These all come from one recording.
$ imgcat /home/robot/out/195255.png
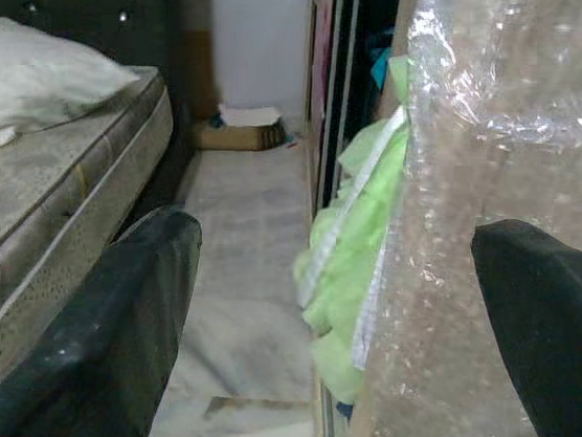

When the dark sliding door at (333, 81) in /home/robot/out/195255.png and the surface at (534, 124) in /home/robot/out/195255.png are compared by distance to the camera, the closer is the surface at (534, 124) in /home/robot/out/195255.png.
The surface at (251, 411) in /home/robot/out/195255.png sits 86.7 cm from the camera.
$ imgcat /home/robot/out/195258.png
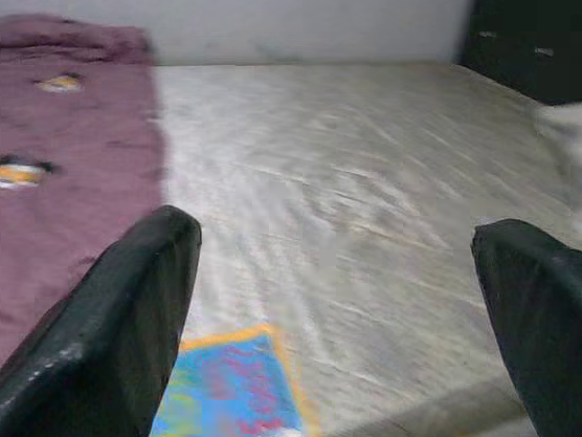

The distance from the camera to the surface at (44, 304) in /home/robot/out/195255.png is 71.3 cm.
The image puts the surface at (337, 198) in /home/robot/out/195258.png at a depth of 80.9 cm.
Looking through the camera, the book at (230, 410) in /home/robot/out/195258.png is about 44.1 cm away.
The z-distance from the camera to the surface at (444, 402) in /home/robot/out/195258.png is 48.3 cm.
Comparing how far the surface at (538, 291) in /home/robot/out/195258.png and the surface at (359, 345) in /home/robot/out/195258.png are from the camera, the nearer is the surface at (538, 291) in /home/robot/out/195258.png.
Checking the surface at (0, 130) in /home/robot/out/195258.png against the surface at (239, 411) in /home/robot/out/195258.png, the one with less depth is the surface at (239, 411) in /home/robot/out/195258.png.
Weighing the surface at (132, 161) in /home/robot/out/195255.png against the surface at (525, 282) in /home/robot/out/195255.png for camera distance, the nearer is the surface at (525, 282) in /home/robot/out/195255.png.
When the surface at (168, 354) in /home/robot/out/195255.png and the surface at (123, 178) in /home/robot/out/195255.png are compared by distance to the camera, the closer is the surface at (168, 354) in /home/robot/out/195255.png.
